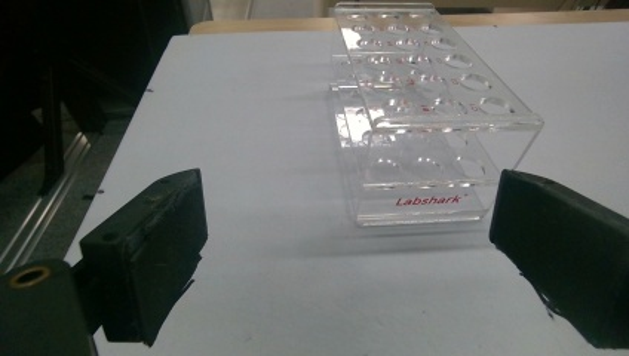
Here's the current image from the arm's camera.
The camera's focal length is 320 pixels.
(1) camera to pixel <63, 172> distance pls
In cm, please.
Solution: ~104.1 cm.
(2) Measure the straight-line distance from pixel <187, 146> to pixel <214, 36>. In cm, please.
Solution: ~20.4 cm.
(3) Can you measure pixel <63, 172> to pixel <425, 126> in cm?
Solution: ~124.9 cm.
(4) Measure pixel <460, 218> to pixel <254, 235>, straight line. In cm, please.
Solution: ~12.2 cm.
